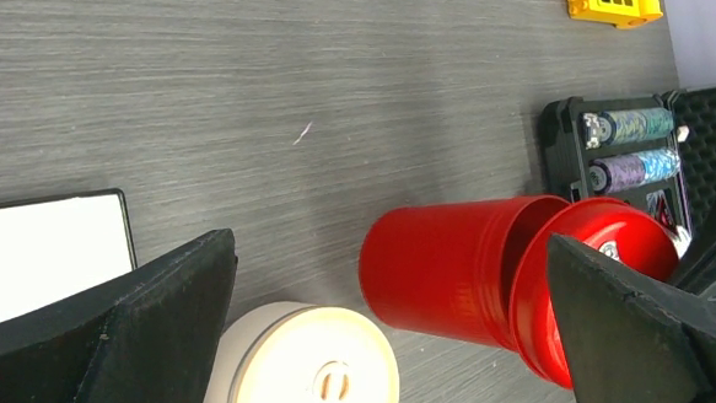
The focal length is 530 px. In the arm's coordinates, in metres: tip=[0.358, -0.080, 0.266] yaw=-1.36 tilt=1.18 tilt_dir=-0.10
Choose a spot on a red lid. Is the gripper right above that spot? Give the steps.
Red lid: at (602, 221)
Spot straight below the gripper: (163, 263)
Error right in the image ≈ 0.165 m
Error up in the image ≈ 0.021 m
Image right, in the arm's axes = (cos(yaw), sin(yaw)) = (cos(-1.36), sin(-1.36)) = (0.209, -0.978)
Image up, in the arm's axes = (-sin(yaw), cos(yaw)) = (0.978, 0.209)
Move = error right × image right + error up × image up = 0.165 × (0.209, -0.978) + 0.021 × (0.978, 0.209) = (0.055, -0.157) m
Target = tip + move = (0.358, -0.080) + (0.055, -0.157) = (0.413, -0.237) m
Distance to move = √(0.055² + (-0.157)²) = 0.166 m
Lined up (within 0.02 m)? 0.166 ≥ 0.02, so no
